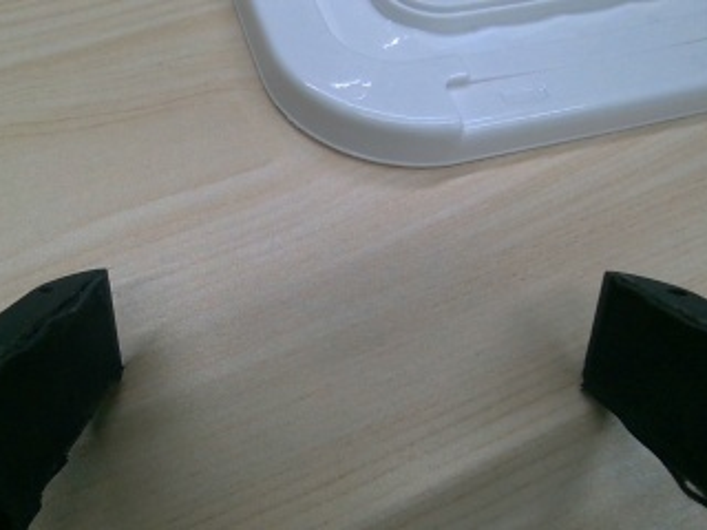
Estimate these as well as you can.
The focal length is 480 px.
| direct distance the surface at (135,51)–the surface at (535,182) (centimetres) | 11.6 |
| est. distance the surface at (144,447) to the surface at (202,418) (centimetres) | 1.2 |
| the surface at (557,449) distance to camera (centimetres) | 9.5 |
